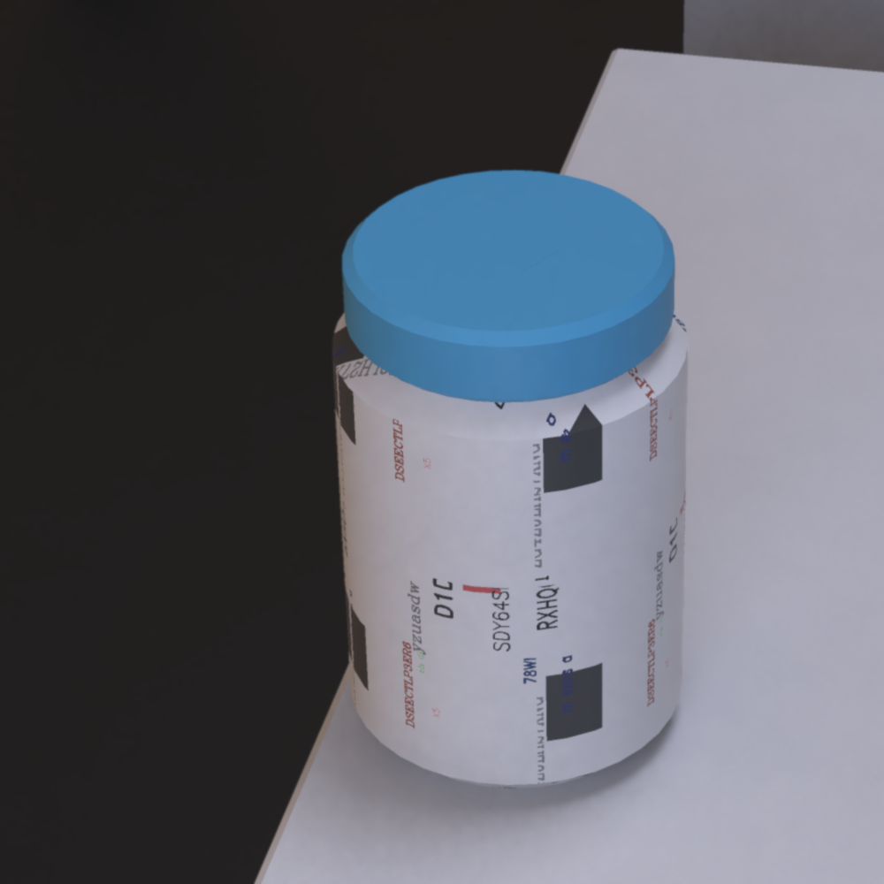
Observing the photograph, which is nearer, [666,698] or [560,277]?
[560,277]

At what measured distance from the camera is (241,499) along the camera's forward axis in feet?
7.05

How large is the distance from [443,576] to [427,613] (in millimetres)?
10

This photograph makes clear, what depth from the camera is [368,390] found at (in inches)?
23.43

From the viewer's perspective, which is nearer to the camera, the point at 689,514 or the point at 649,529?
the point at 649,529

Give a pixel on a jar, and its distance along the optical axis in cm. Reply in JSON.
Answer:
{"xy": [512, 476], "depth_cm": 58.7}

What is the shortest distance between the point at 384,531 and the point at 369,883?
66mm

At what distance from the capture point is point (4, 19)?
2726 mm

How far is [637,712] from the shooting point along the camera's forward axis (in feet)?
2.07

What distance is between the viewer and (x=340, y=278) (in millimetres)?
2372

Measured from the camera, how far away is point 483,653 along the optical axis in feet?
2.00

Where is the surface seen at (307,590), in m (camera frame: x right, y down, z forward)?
(-0.084, 0.093, 2.064)

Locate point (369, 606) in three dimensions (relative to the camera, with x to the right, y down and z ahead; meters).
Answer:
(-0.014, 0.031, 0.623)

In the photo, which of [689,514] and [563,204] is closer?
[563,204]

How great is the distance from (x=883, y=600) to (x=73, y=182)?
186.7 centimetres

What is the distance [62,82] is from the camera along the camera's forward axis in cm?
263.1

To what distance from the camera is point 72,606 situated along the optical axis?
6.750 ft

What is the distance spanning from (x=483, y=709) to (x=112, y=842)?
1.28 meters
